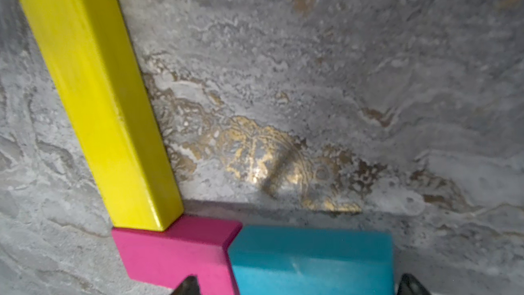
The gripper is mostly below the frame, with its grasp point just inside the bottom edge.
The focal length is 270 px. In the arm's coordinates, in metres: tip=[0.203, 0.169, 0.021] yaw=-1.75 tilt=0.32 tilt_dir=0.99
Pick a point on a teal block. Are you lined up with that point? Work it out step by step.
Teal block: at (311, 273)
Spot straight below the gripper: (304, 286)
Offset right in the image ~ 0.002 m
Offset up in the image ~ 0.006 m
Image right, in the arm's axes = (cos(yaw), sin(yaw)) = (cos(-1.75), sin(-1.75)) = (-0.178, -0.984)
Image up, in the arm's axes = (-sin(yaw), cos(yaw)) = (0.984, -0.178)
Move = offset right * image right + offset up * image up = 0.002 * (-0.178, -0.984) + 0.006 * (0.984, -0.178) = (0.006, -0.003) m
New position = tip + move = (0.203, 0.169) + (0.006, -0.003) = (0.209, 0.166) m
Length of the move = sqrt(0.006**2 + (-0.003)**2) = 0.007 m
Lined up (within 0.02 m)? 0.007 < 0.02, so yes
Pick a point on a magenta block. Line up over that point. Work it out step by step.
Magenta block: at (177, 256)
Spot straight below the gripper: (304, 286)
Offset right in the image ~ -0.056 m
Offset up in the image ~ -0.003 m
Image right, in the arm's axes = (cos(yaw), sin(yaw)) = (cos(-1.75), sin(-1.75)) = (-0.178, -0.984)
Image up, in the arm's axes = (-sin(yaw), cos(yaw)) = (0.984, -0.178)
Move = offset right * image right + offset up * image up = -0.056 * (-0.178, -0.984) + (-0.003) * (0.984, -0.178) = (0.007, 0.056) m
New position = tip + move = (0.203, 0.169) + (0.007, 0.056) = (0.210, 0.225) m
Length of the move = sqrt(0.007**2 + 0.056**2) = 0.056 m
Lined up before the move (within 0.02 m)? 0.056 >= 0.02, so no
